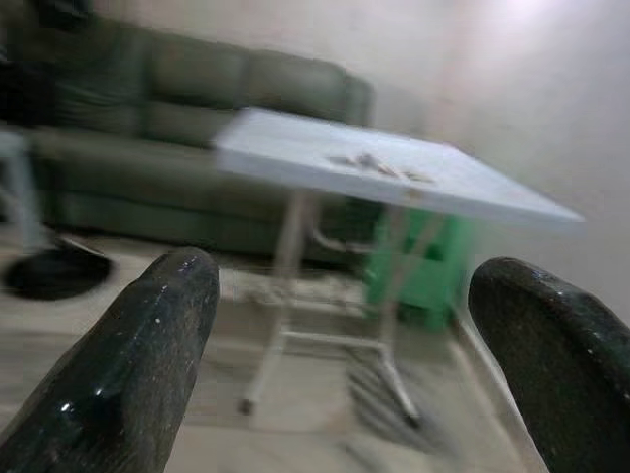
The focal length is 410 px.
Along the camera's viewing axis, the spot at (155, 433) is 68mm out.
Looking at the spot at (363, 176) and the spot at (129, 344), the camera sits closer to the spot at (129, 344).
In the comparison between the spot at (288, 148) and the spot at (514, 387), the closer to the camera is the spot at (514, 387).
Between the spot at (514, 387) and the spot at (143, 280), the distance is 78mm.
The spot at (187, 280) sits 82mm from the camera.
